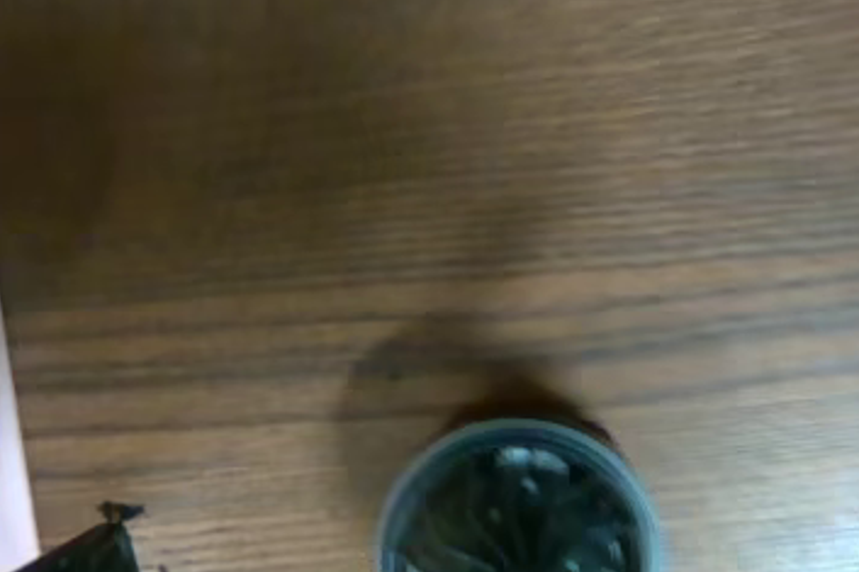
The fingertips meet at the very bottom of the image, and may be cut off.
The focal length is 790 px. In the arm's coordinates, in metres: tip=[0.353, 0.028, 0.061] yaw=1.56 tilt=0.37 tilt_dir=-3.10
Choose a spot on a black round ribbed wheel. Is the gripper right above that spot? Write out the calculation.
Black round ribbed wheel: at (517, 529)
Going straight down, the gripper lands at: (502, 457)
Error right in the picture ~ 0.003 m
Error up in the picture ~ -0.012 m
Picture right, in the arm's axes = (cos(yaw), sin(yaw)) = (cos(1.56), sin(1.56)) = (0.011, 1.000)
Picture up, in the arm's axes = (-sin(yaw), cos(yaw)) = (-1.000, 0.011)
Move = error right * picture right + error up * picture up = 0.003 * (0.011, 1.000) + (-0.012) * (-1.000, 0.011) = (0.012, 0.003) m
Goal = tip + move = (0.353, 0.028) + (0.012, 0.003) = (0.365, 0.031) m
Length of the move = sqrt(0.012**2 + 0.003**2) = 0.012 m
Lined up (within 0.02 m)? 0.012 < 0.02, so yes
